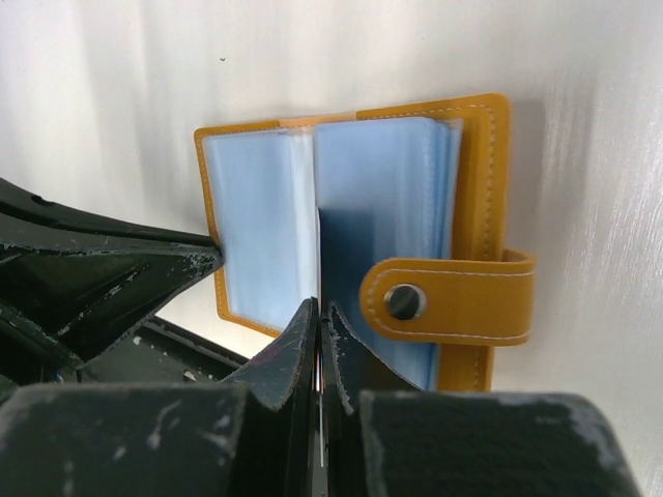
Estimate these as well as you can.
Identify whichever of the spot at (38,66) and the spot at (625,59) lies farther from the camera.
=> spot at (38,66)
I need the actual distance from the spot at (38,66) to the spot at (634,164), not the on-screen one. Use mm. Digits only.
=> 381
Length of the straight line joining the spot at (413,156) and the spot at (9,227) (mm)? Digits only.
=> 152
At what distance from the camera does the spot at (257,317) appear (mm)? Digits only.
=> 205
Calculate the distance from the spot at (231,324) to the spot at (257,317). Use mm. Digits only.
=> 34
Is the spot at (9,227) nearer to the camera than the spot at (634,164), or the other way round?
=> spot at (634,164)
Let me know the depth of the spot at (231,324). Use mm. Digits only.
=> 231
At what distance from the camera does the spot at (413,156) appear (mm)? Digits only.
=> 126
